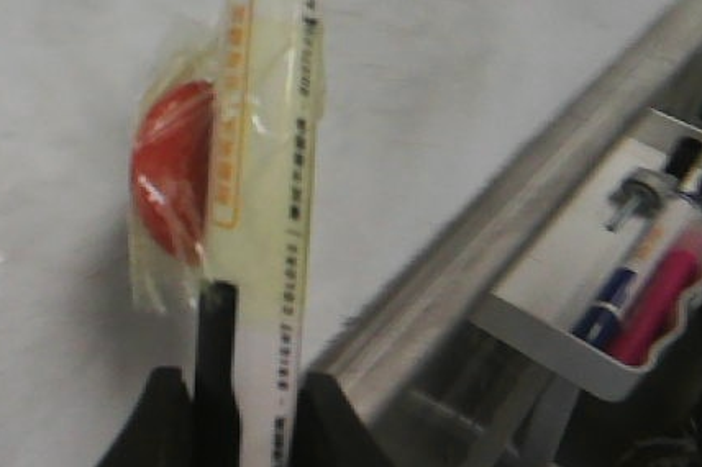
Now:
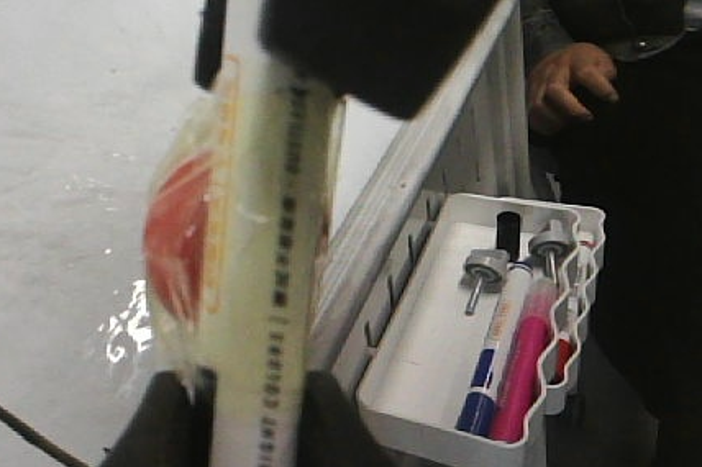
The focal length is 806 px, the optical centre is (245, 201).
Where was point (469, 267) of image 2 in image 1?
[629, 183]
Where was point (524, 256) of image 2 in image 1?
[690, 189]
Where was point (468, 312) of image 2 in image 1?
[608, 226]
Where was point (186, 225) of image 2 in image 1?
moved
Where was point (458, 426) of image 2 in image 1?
[573, 331]
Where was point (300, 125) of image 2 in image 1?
moved
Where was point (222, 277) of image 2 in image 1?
moved
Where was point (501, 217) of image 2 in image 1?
[683, 142]
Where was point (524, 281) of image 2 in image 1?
[683, 212]
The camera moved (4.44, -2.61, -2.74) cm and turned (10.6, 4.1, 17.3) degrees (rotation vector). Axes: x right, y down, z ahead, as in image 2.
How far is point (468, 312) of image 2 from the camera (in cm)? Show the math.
Same point in image 1: (608, 226)
Lens distortion: small
Without the rotation = (608, 226) rotated by (-10.6, -4.1, -17.3) degrees = (558, 273)
Shift in x = 558 - 468 = 90 px
Pixels from centre = 558 - 245 = 313 px
Depth = (focal length * move right - pixels from centre * move ahead) / shift = (806 * 4.44 - 313 * (-2.74)) / 90 = (3578.64 - (-857.62)) / 90 = 4436.26 / 90 = 49.3 cm
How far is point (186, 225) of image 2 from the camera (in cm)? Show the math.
Same point in image 1: it moved, so can't triangulate
Estimated depth ~ 11.4 cm
